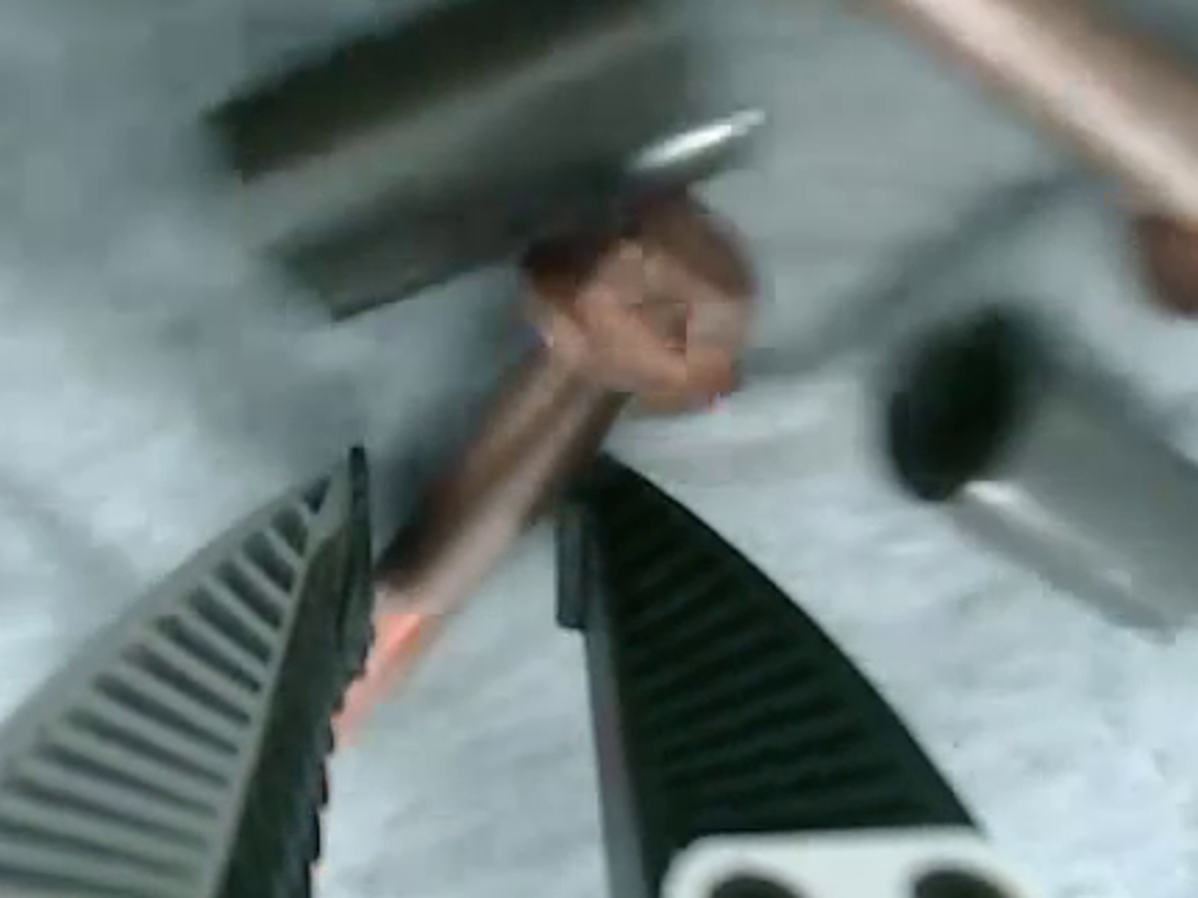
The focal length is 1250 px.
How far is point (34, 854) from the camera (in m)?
0.079
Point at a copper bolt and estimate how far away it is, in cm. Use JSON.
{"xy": [593, 346], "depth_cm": 11.3}
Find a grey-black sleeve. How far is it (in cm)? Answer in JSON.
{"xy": [1049, 471], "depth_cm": 12.1}
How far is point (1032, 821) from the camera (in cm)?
17.5
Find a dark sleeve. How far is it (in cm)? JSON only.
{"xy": [451, 140], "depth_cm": 10.0}
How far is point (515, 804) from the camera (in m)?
0.165
